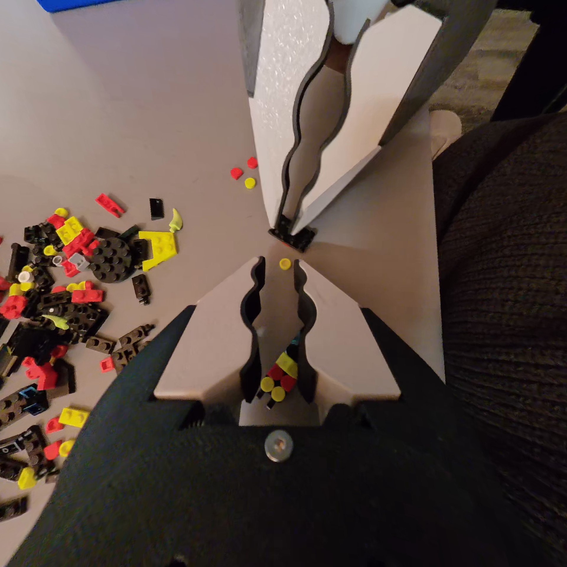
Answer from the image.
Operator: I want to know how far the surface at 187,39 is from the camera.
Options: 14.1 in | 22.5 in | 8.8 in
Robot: 8.8 in
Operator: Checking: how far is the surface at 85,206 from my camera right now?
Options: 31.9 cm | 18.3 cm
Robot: 18.3 cm
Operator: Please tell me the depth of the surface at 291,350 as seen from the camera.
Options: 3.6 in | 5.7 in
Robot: 5.7 in
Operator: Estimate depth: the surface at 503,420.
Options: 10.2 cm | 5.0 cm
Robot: 10.2 cm
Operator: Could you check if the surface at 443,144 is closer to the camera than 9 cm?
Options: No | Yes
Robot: No
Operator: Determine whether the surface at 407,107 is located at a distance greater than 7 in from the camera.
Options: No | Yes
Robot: No
